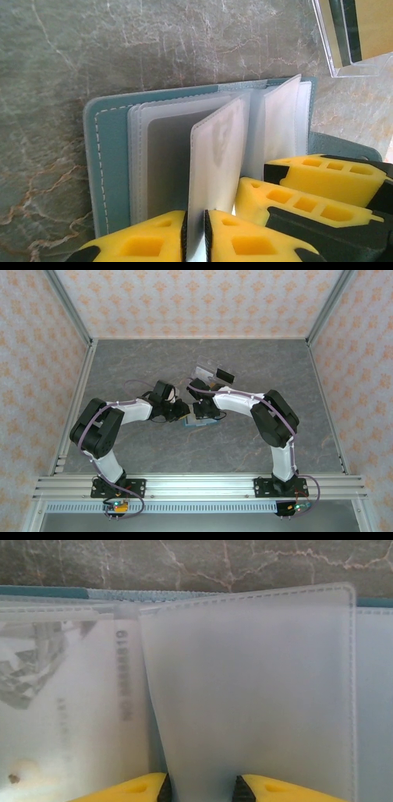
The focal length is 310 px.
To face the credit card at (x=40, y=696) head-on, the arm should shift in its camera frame up.
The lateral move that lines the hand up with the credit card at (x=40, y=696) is five centimetres to the left.
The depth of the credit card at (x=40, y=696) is eight centimetres.
